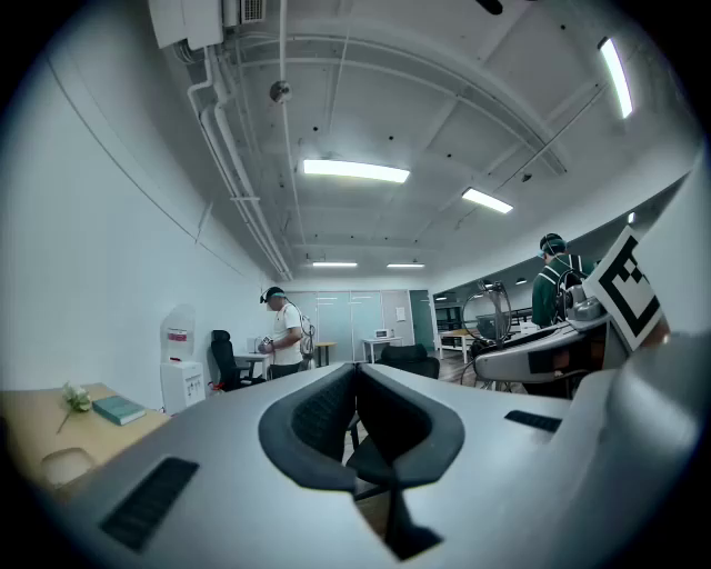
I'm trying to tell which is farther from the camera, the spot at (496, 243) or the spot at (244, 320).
spot at (496, 243)
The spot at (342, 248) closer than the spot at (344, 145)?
Nope.
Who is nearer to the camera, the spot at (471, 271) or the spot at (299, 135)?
spot at (299, 135)
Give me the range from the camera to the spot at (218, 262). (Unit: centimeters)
219
